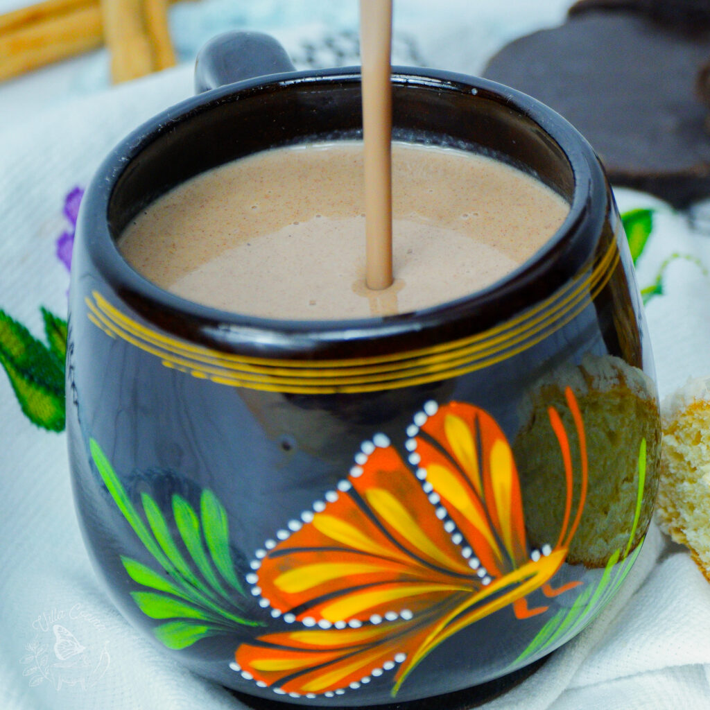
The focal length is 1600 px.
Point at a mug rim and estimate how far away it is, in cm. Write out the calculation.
Location: (346, 330)
Opposite edges: (90, 249), (610, 206)
Size in pixels = √((610 - 90)² + (249 - 206)²) = 522 px
Real size ≈ 8.1 cm
Depth = focal length · real size / size in pixels = 1600 · 8.1 / 522 = 24.8 cm
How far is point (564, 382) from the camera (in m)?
0.249
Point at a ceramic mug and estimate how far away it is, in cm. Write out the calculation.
Location: (360, 418)
Opposite edges: (161, 115), (519, 667)
Size in pixels = √((519 - 161)² + (667 - 115)²) = 658 px
Real size ≈ 10.4 cm
Depth = focal length · real size / size in pixels = 1600 · 10.4 / 658 = 25.3 cm
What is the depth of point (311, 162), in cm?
32.0
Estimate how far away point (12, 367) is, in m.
0.355
